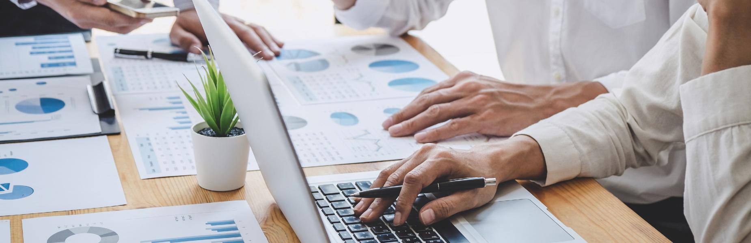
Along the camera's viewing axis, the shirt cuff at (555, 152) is 109.2 centimetres out.
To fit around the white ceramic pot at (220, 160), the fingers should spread 7.3 centimetres.
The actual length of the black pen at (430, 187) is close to 13.9 centimetres.
